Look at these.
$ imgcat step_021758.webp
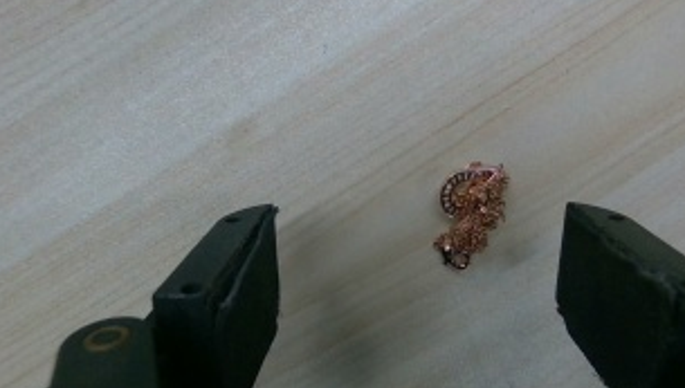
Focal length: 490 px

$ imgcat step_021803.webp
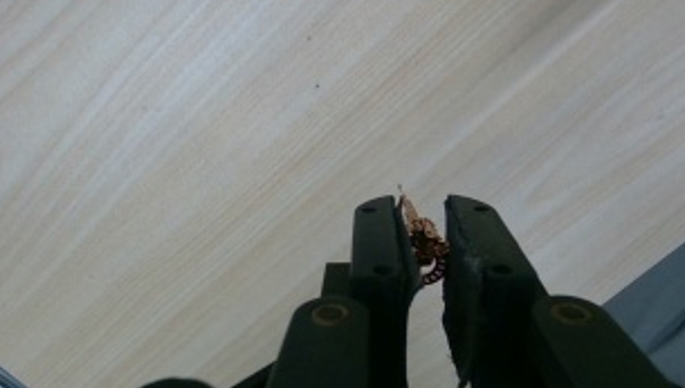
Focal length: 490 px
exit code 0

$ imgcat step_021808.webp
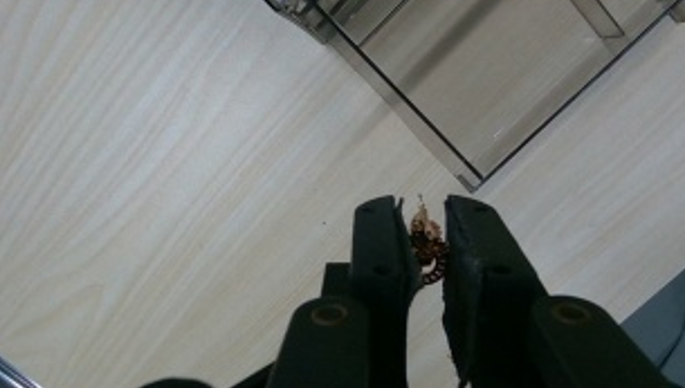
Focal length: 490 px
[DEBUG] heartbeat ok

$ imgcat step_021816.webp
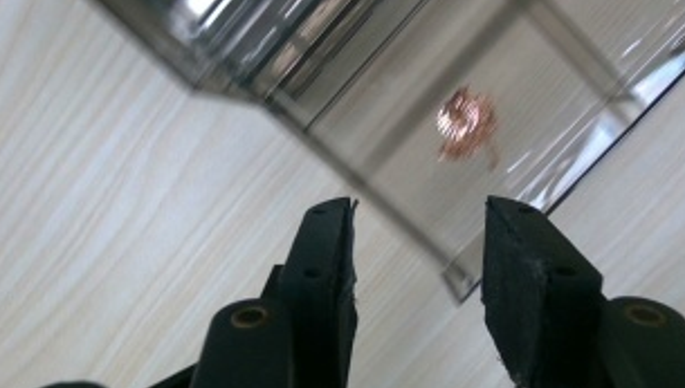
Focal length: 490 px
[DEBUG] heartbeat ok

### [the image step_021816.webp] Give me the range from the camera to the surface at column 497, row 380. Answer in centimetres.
I'd estimate 23.0 cm.

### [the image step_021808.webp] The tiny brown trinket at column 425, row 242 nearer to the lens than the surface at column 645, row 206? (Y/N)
Y

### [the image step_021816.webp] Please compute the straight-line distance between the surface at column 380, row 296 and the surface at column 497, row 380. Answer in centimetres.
7.1 cm

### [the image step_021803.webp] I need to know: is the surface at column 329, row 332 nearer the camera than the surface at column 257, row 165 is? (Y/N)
Y

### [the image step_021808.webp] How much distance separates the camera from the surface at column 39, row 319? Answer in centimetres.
30.4 cm, roughly.

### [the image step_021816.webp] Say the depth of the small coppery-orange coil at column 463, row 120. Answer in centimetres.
I'd say 21.7 cm.

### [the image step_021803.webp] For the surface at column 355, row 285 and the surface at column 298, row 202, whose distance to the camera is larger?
The surface at column 298, row 202.

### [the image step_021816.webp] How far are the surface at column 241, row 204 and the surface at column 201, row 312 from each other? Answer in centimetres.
Around 5.7 cm.

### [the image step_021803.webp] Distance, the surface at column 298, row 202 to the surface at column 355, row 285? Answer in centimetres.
Roughly 14.1 cm in a straight line.

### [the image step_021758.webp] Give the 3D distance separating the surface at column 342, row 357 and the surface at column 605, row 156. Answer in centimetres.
Just about 7.8 cm.

